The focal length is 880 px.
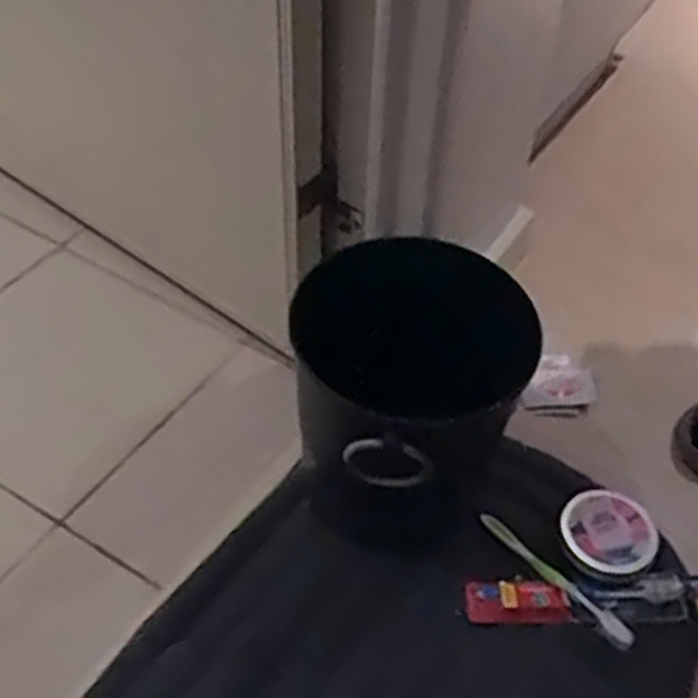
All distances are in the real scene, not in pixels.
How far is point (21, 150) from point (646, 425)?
2.687 feet

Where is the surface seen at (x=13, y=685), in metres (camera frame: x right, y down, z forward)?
(-0.312, 0.314, 0.825)

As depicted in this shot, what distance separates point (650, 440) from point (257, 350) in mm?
479

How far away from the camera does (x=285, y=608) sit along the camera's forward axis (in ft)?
2.672

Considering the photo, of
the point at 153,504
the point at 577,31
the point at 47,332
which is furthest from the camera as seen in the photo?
the point at 47,332

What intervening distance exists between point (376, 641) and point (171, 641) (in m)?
0.185

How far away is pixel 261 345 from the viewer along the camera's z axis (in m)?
1.087

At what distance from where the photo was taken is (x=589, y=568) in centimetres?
84.9

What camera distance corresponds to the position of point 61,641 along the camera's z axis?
86.7cm

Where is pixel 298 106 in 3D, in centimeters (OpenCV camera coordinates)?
(-4.5, -22.0, 81.0)

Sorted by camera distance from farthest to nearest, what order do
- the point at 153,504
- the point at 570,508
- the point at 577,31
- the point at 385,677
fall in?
the point at 577,31 > the point at 153,504 > the point at 570,508 > the point at 385,677

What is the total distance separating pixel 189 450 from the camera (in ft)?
3.316

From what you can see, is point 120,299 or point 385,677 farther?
point 120,299

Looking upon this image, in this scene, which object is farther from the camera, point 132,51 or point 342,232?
point 342,232

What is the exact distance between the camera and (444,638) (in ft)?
2.626

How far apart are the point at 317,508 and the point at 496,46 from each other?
18.31 inches

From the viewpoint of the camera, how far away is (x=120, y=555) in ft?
3.065

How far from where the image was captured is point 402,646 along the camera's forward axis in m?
0.797

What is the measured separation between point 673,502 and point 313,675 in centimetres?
44.1

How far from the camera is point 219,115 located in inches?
30.49

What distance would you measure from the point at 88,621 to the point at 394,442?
0.408 m

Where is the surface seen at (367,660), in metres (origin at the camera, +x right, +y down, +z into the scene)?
(0.017, 0.285, 0.790)
